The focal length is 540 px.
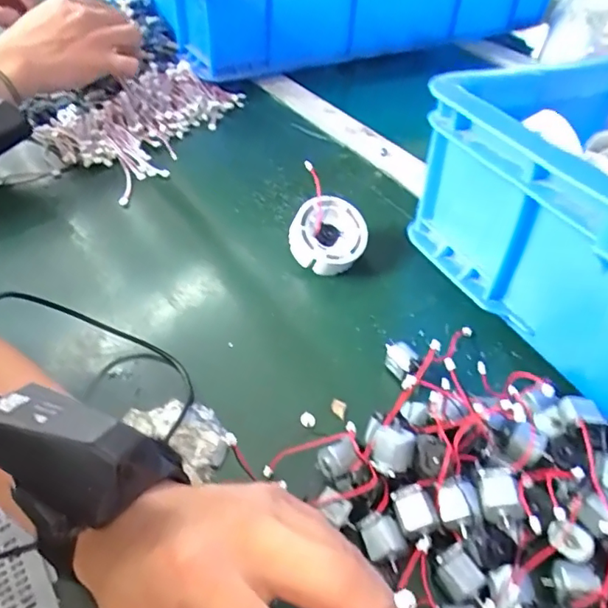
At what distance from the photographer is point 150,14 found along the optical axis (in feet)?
2.20

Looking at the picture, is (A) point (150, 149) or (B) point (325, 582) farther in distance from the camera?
(A) point (150, 149)

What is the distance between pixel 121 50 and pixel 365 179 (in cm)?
28.1

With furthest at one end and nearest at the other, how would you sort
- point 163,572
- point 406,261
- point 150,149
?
point 150,149 → point 406,261 → point 163,572

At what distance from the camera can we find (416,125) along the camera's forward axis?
649 mm

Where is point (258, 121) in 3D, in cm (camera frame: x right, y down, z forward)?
(-4.9, -19.7, 58.0)

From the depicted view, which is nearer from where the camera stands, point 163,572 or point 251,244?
point 163,572

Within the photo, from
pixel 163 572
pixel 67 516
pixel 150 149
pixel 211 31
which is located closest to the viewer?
pixel 163 572

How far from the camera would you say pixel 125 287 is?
1.485ft

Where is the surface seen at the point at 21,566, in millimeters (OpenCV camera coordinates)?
(-140, 130, 265)

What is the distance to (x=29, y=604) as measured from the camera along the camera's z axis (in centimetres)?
25.5

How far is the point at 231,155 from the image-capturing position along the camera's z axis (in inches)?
21.29

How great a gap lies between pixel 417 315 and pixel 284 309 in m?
0.10

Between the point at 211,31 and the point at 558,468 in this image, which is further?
the point at 211,31

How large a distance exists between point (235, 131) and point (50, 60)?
185 millimetres

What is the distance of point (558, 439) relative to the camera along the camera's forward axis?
0.29m

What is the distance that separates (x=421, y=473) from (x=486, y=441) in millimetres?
46

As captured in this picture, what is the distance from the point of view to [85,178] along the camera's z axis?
20.14 inches

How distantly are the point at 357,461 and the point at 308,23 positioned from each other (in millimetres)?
573

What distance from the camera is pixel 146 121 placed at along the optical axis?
1.836ft

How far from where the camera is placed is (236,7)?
23.76 inches

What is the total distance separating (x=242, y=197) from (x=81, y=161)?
16.8cm

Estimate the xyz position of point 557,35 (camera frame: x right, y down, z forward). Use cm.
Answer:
(37.8, -40.0, 80.0)
